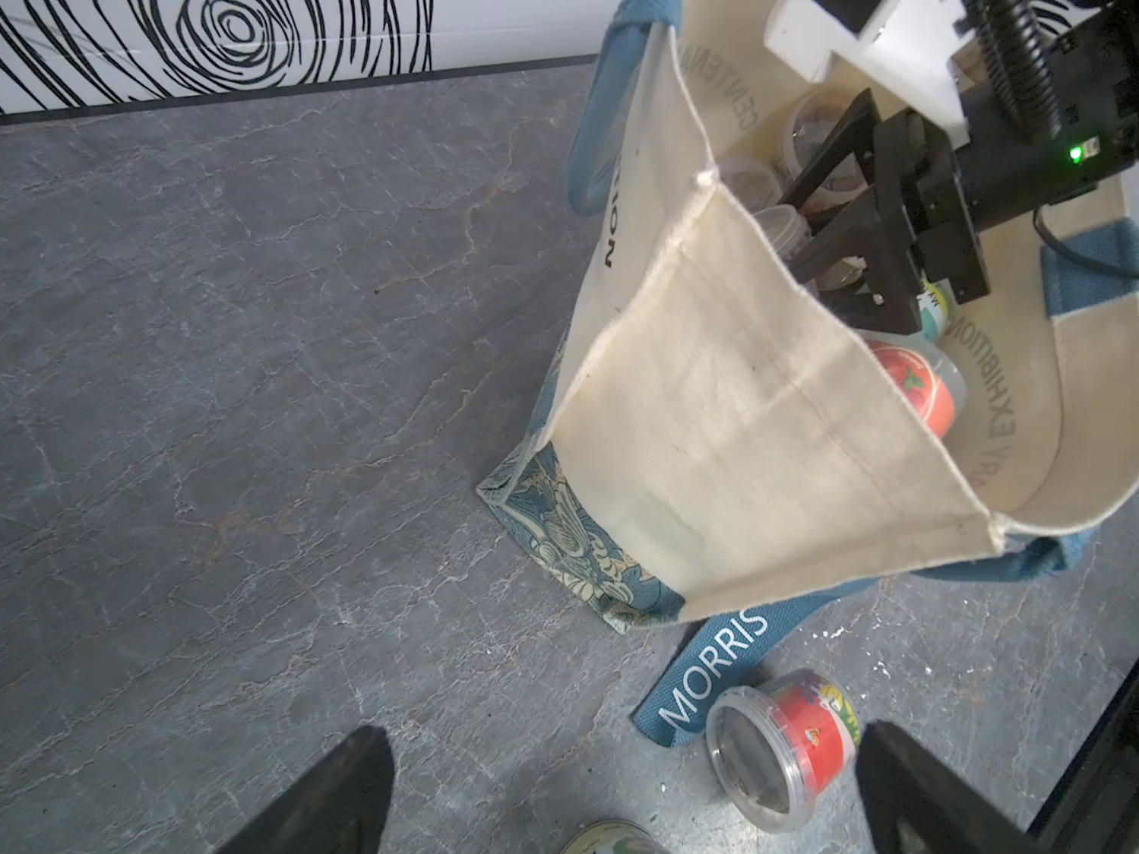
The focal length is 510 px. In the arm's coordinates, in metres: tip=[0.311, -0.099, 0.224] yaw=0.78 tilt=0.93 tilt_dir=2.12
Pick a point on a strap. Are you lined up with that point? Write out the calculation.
Strap: pixel (625, 39)
Going straight down, the gripper lands at: (510, 723)
Gap right in the picture ~ 0.002 m
Gap up in the picture ~ 0.202 m
Picture right, in the arm's axes = (cos(yaw), sin(yaw)) = (cos(0.78), sin(0.78)) = (0.711, 0.703)
Picture up, in the arm's axes = (-sin(yaw), cos(yaw)) = (-0.703, 0.711)
Move = gap right * picture right + gap up * picture up = 0.002 * (0.711, 0.703) + 0.202 * (-0.703, 0.711) = (-0.141, 0.145) m
New position = tip + move = (0.311, -0.099) + (-0.141, 0.145) = (0.170, 0.046) m
Length of the move = sqrt((-0.141)**2 + 0.145**2) = 0.202 m
Lined up (within 0.02 m)? 0.202 >= 0.02, so no
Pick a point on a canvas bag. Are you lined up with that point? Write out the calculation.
Canvas bag: pixel (757, 469)
Going straight down, the gripper lands at: (510, 723)
Gap right in the picture ~ 0.059 m
Gap up in the picture ~ 0.075 m
Picture right, in the arm's axes = (cos(yaw), sin(yaw)) = (cos(0.78), sin(0.78)) = (0.711, 0.703)
Picture up, in the arm's axes = (-sin(yaw), cos(yaw)) = (-0.703, 0.711)
Move = gap right * picture right + gap up * picture up = 0.059 * (0.711, 0.703) + 0.075 * (-0.703, 0.711) = (-0.011, 0.095) m
New position = tip + move = (0.311, -0.099) + (-0.011, 0.095) = (0.300, -0.004) m
Length of the move = sqrt((-0.011)**2 + 0.095**2) = 0.096 m
Lined up (within 0.02 m)? 0.096 >= 0.02, so no
